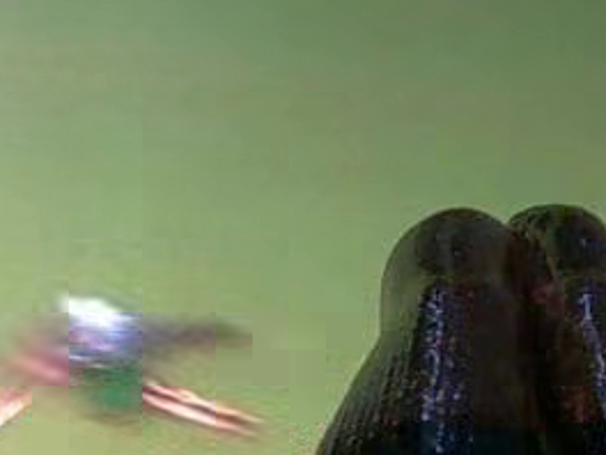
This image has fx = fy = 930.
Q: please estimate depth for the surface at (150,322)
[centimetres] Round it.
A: 27 centimetres
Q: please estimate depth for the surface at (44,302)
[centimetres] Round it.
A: 27 centimetres
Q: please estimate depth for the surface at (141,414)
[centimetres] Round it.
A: 25 centimetres
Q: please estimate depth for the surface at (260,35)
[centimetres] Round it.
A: 36 centimetres
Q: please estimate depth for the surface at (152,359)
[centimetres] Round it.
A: 26 centimetres
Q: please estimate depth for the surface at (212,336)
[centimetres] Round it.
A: 27 centimetres
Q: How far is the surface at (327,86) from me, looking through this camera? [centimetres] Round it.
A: 34 centimetres
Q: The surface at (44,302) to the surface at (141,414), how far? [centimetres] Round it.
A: 4 centimetres
